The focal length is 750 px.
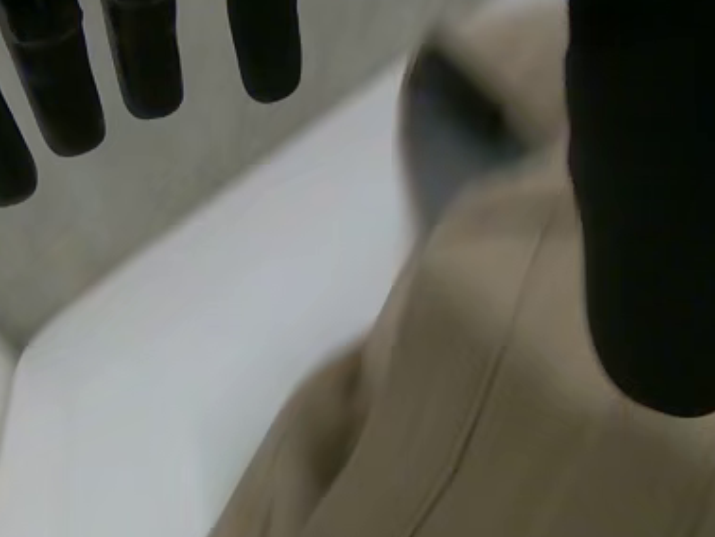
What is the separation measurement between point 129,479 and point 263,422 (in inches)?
3.37

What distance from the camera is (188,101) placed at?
60.6 cm

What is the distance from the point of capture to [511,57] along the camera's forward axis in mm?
291

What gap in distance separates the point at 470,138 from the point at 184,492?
0.664 ft

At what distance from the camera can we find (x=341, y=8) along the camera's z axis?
2.028ft

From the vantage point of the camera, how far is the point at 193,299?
1.639 feet

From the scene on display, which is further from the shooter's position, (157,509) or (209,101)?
(209,101)

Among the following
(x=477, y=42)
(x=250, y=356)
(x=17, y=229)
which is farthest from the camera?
(x=17, y=229)

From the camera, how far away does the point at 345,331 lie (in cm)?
37.0

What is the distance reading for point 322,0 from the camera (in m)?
0.612

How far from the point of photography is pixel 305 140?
0.622 m

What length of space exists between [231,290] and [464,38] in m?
0.242

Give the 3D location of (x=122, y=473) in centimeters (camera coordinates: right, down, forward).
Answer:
(-12.5, 10.9, 37.8)

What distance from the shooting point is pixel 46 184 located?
59.4 cm

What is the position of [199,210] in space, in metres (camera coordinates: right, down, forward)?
(-0.137, -0.050, 0.635)

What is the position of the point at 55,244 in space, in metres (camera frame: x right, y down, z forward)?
(-0.258, -0.021, 0.614)

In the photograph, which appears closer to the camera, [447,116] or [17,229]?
[447,116]

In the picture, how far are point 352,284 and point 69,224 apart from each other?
0.322 meters

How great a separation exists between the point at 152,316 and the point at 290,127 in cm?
21.7

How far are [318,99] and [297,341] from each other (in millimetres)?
310

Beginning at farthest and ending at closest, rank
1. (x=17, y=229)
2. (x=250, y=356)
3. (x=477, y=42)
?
(x=17, y=229)
(x=250, y=356)
(x=477, y=42)

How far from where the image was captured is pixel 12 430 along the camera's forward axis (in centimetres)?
50.4

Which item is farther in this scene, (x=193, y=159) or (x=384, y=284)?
(x=193, y=159)
